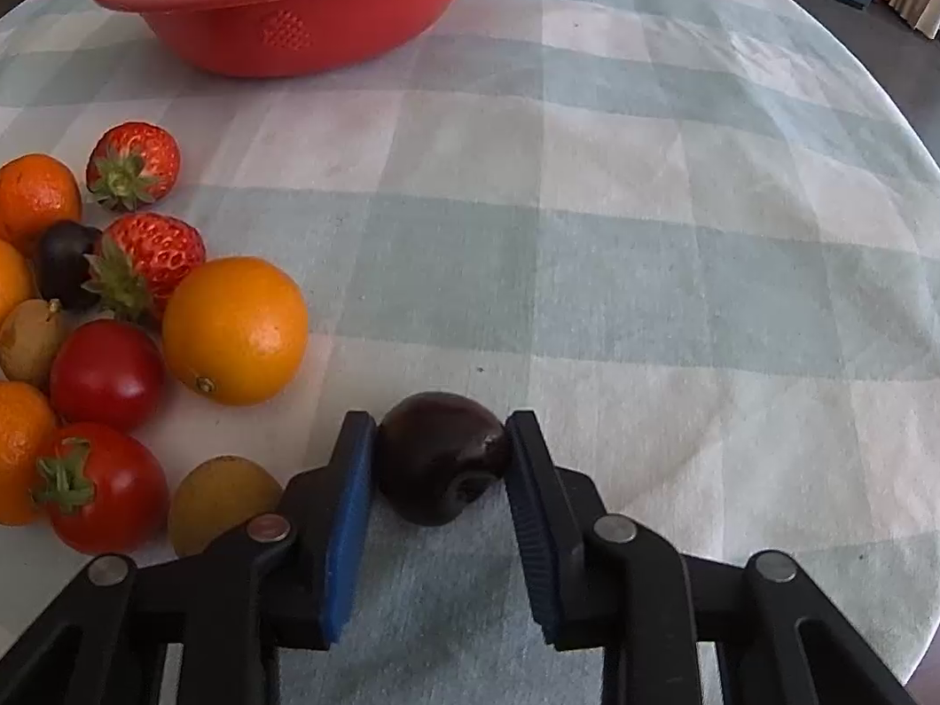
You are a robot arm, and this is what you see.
Query: width of the dark round fruit seen at (442, 449)?
Result: 2.9 cm
Query: Judging from the image, how far is the tomato seen at (107, 372) from the dark round fruit seen at (442, 449)?
Result: 8.3 cm
Query: Find the depth of the dark round fruit seen at (442, 449).
Result: 10.7 cm
Query: Give me the depth of the tomato seen at (107, 372).
Result: 11.5 cm
